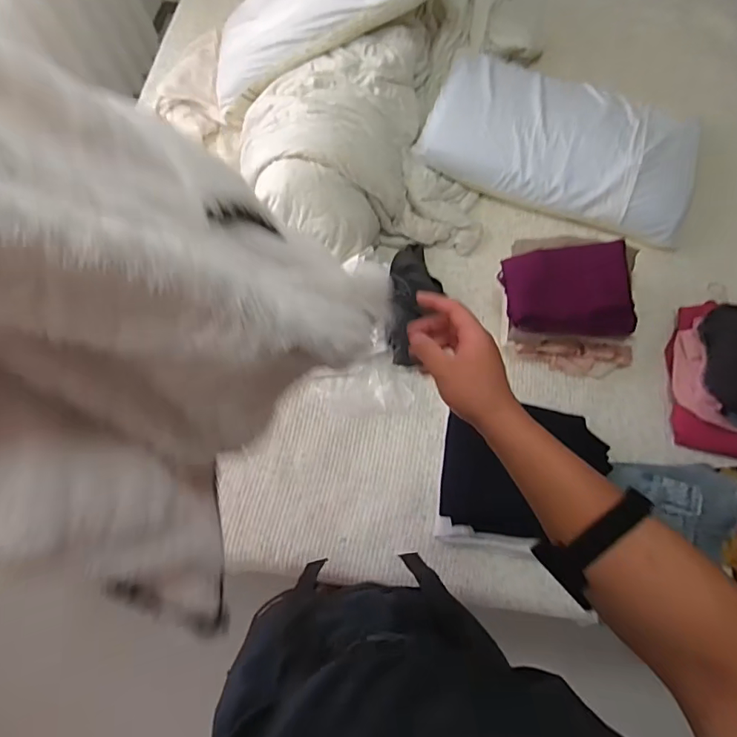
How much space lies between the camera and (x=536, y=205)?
1182mm

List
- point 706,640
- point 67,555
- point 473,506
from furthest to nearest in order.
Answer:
point 473,506, point 706,640, point 67,555

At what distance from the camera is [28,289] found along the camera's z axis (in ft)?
0.778

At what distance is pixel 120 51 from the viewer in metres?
1.717

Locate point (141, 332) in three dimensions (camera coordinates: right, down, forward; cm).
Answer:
(-13.2, -2.2, 28.3)

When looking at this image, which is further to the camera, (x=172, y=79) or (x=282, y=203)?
(x=172, y=79)

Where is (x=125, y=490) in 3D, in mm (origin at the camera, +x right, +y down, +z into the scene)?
(-168, 84, 346)

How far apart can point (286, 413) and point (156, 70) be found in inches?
43.23

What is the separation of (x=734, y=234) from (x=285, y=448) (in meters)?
1.242

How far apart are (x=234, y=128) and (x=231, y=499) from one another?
0.952m

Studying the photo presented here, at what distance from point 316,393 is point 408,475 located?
0.848 feet

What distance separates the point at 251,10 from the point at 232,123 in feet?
1.084

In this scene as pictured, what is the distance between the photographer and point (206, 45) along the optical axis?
1.381 metres

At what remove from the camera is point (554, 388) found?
1.071 metres

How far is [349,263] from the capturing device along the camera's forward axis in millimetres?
1031

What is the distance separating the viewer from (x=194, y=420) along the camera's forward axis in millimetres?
396

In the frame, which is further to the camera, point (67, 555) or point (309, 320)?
point (309, 320)

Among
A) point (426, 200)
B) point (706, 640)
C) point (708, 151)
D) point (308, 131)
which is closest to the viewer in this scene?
point (706, 640)

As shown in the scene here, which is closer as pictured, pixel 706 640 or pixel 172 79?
pixel 706 640

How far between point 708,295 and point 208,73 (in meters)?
1.408

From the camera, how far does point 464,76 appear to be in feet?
4.023

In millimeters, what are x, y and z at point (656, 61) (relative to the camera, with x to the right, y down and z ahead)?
(889, -949, 1454)

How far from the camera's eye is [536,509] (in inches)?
17.42
